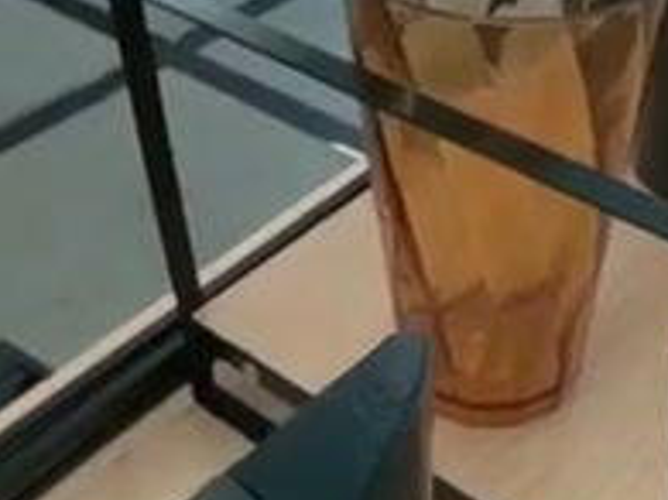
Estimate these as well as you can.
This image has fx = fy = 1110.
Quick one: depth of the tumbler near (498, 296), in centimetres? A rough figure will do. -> Roughly 32 cm.
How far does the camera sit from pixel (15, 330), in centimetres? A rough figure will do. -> Roughly 163 cm.
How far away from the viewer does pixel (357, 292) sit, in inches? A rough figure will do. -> Roughly 17 in.
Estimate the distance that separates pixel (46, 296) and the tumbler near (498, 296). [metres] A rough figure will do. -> Roughly 1.44 m.
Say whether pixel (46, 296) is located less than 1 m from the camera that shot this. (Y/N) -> N.
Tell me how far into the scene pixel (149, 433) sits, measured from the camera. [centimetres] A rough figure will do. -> Roughly 43 cm.
